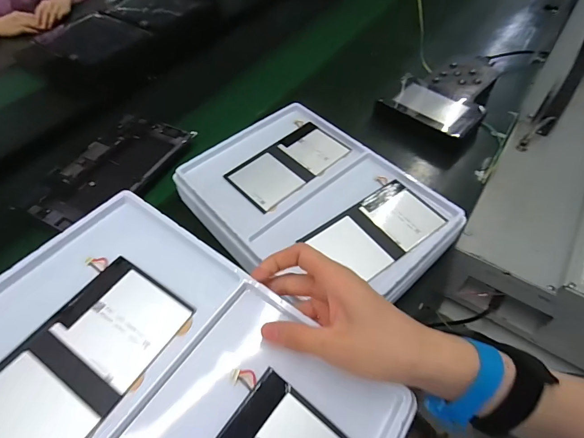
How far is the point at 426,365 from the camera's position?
24.5 cm

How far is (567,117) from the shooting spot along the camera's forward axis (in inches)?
28.51

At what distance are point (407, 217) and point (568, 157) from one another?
39.9 cm

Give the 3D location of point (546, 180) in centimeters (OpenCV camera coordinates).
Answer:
(41.9, -6.4, 59.8)

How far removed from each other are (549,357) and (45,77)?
117.1cm

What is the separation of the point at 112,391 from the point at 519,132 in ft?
2.553

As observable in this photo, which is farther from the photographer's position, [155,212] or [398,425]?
[155,212]

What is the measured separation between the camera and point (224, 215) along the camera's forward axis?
45.5cm

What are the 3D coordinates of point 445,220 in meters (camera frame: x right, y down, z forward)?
(0.196, 0.002, 0.458)

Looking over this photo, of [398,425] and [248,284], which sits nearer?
[398,425]

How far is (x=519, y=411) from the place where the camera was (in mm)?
256

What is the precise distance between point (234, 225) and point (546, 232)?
1.527 feet

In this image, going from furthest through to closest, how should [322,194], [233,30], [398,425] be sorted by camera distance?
[233,30] → [322,194] → [398,425]

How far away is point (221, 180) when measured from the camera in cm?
49.0

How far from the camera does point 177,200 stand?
1.730ft

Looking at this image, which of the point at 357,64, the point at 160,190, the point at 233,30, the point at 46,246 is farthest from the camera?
the point at 233,30

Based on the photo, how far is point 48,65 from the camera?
0.795m

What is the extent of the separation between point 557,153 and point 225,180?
1.965ft

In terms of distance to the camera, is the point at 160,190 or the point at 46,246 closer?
the point at 46,246

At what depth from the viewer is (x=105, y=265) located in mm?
309

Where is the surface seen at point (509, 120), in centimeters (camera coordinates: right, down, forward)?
(41.9, -19.0, 69.5)

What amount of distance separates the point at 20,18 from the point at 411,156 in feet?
3.513

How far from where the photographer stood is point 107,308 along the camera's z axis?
285 millimetres
